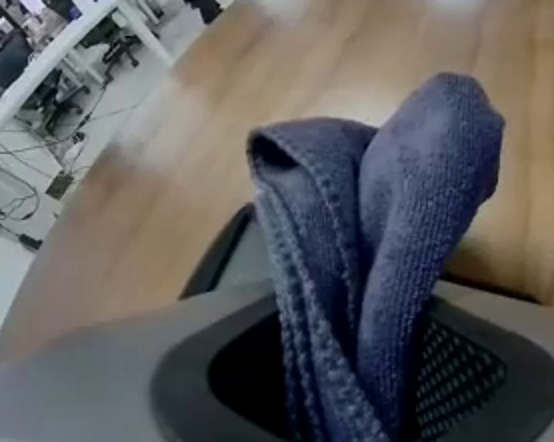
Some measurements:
does the spot at (435, 273) exceed 10 cm in distance from the camera

no

Give me the range from the camera to the spot at (357, 243). Round it.

approx. 10 cm

What's the distance from my viewpoint to the spot at (303, 235)? Round it.

approx. 10 cm

Compute the depth of the spot at (511, 307) in camera coordinates. Round it.

approx. 7 cm

I want to know how far the spot at (401, 251) is from the camera. Round it.

approx. 9 cm

Length of the straight line joining the spot at (303, 235) and the spot at (357, 243)? Round it.

approx. 2 cm

